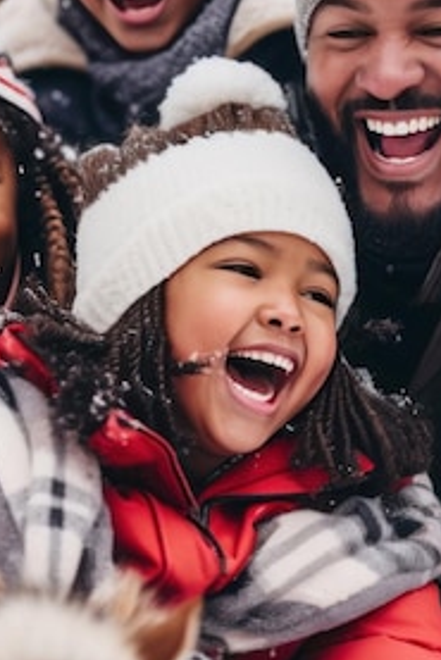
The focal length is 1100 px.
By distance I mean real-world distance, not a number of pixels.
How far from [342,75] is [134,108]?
86 centimetres

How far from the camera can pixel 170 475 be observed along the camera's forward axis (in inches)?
81.1

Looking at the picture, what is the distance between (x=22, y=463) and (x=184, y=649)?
66 centimetres

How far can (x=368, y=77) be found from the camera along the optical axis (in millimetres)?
2467

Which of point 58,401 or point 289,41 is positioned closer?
point 58,401

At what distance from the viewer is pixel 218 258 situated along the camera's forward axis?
2.24 meters

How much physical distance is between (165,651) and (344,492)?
3.01 ft

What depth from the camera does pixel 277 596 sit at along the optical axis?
206 cm

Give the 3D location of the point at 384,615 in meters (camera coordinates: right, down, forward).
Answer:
(0.31, 0.53, 2.10)

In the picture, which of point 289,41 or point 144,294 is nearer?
point 144,294

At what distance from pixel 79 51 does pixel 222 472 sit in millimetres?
1787

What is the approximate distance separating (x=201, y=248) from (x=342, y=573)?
682 mm

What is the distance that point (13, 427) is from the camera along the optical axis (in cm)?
199

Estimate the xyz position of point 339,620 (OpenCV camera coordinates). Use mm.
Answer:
(213, 521, 2029)

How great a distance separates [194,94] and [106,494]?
3.04 ft

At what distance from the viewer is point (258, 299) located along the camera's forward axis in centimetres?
218

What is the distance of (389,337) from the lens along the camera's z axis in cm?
253

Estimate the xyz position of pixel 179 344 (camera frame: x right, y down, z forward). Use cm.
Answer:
(-8, 3, 219)

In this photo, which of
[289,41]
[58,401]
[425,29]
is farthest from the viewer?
[289,41]

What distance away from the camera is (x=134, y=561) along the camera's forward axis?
208 cm

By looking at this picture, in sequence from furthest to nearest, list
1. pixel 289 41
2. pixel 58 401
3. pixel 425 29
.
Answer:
1. pixel 289 41
2. pixel 425 29
3. pixel 58 401

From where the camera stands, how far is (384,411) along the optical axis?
2.35 meters
